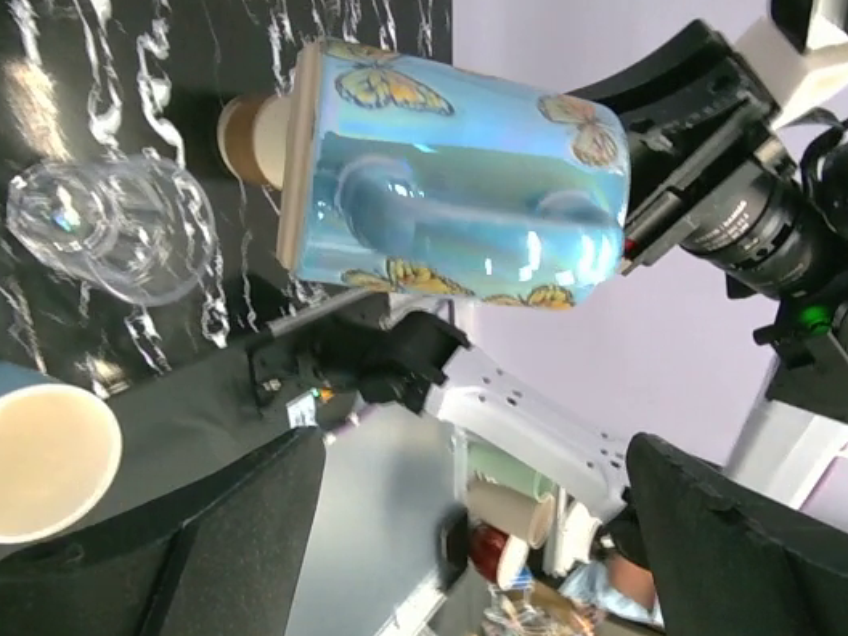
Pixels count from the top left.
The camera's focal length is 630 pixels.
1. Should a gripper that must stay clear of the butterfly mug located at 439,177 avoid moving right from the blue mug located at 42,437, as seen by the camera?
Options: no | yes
yes
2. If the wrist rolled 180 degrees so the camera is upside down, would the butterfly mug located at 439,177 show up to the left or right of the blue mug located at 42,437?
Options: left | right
left
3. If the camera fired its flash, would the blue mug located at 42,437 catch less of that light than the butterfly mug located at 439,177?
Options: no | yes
yes
